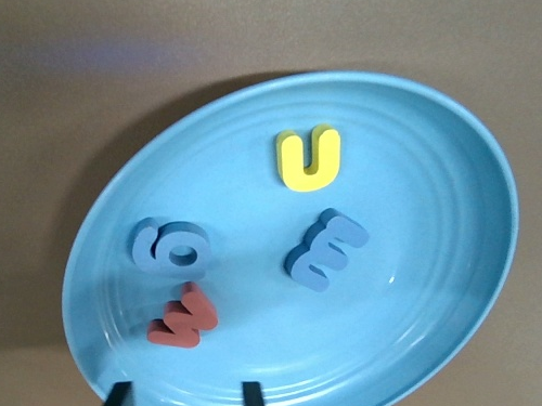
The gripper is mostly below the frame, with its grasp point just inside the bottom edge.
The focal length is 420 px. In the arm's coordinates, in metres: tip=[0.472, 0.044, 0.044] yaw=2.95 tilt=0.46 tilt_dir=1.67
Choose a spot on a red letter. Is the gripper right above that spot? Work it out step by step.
Red letter: pixel (185, 322)
Going straight down, the gripper lands at: (178, 333)
Offset right in the picture ≈ 0.003 m
Offset up in the picture ≈ 0.007 m
Picture right, in the arm's axes = (cos(yaw), sin(yaw)) = (cos(2.95), sin(2.95)) = (-0.982, 0.190)
Picture up, in the arm's axes = (-sin(yaw), cos(yaw)) = (-0.190, -0.982)
Move = offset right × picture right + offset up × picture up = 0.003 × (-0.982, 0.190) + 0.007 × (-0.190, -0.982) = (-0.004, -0.006) m
New position = tip + move = (0.472, 0.044) + (-0.004, -0.006) = (0.468, 0.038) m
Distance to move = √((-0.004)² + (-0.006)²) = 0.007 m
Lined up (within 0.02 m)? 0.007 < 0.02, so yes
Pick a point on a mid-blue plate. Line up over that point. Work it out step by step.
Mid-blue plate: pixel (408, 335)
Going straight down, the gripper lands at: (178, 333)
Offset right in the picture ≈ 0.120 m
Offset up in the picture ≈ -0.019 m
Picture right, in the arm's axes = (cos(yaw), sin(yaw)) = (cos(2.95), sin(2.95)) = (-0.982, 0.190)
Picture up, in the arm's axes = (-sin(yaw), cos(yaw)) = (-0.190, -0.982)
Move = offset right × picture right + offset up × picture up = 0.120 × (-0.982, 0.190) + (-0.019) × (-0.190, -0.982) = (-0.114, 0.041) m
New position = tip + move = (0.472, 0.044) + (-0.114, 0.041) = (0.358, 0.085) m
Distance to move = √((-0.114)² + 0.041²) = 0.121 m
Lined up to begin with (within 0.02 m)? 0.121 ≥ 0.02, so no
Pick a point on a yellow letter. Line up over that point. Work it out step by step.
Yellow letter: pixel (306, 181)
Going straight down, the gripper lands at: (178, 333)
Offset right in the picture ≈ 0.053 m
Offset up in the picture ≈ 0.072 m
Picture right, in the arm's axes = (cos(yaw), sin(yaw)) = (cos(2.95), sin(2.95)) = (-0.982, 0.190)
Picture up, in the arm's axes = (-sin(yaw), cos(yaw)) = (-0.190, -0.982)
Move = offset right × picture right + offset up × picture up = 0.053 × (-0.982, 0.190) + 0.072 × (-0.190, -0.982) = (-0.066, -0.061) m
New position = tip + move = (0.472, 0.044) + (-0.066, -0.061) = (0.406, -0.017) m
Distance to move = √((-0.066)² + (-0.061)²) = 0.090 m
Lined up to begin with (within 0.02 m)? 0.090 ≥ 0.02, so no
